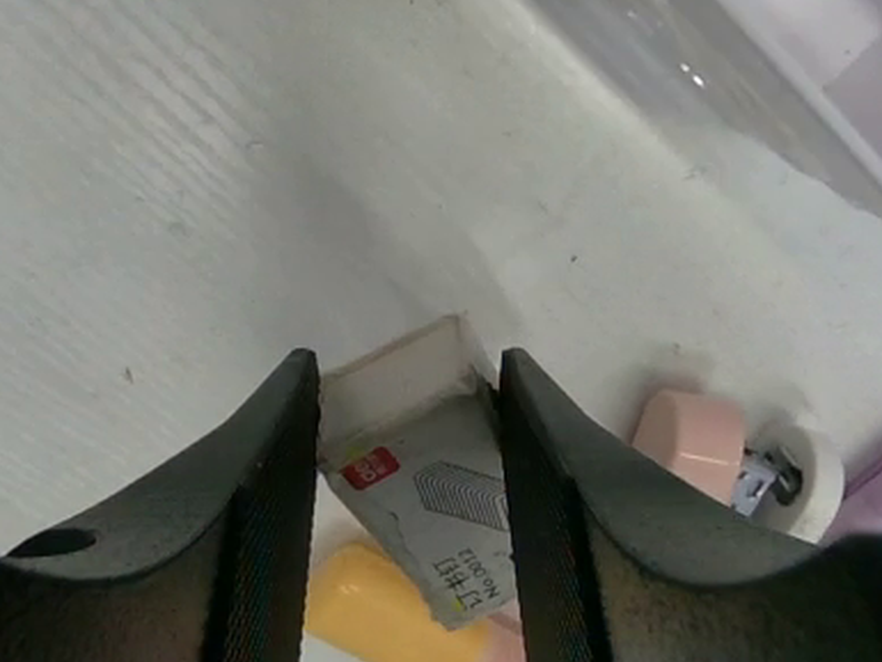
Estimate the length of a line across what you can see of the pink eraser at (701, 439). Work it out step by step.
Real size ≈ 2.3 cm
Endpoints: (642, 412), (742, 459)
Size in pixels = √((742 − 642)² + (459 − 412)²) = 110 px
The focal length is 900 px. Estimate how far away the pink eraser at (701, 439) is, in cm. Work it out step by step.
Distance from the camera = focal length × real size ÷ size in pixels = 900 × 2.3 ÷ 110 = 18.8 cm
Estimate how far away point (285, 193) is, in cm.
18.8
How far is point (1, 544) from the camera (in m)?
0.210
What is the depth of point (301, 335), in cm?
19.9
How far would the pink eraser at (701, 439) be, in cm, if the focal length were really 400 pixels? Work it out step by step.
Distance from the camera = focal length × real size ÷ size in pixels = 400 × 2.3 ÷ 110 = 8.4 cm
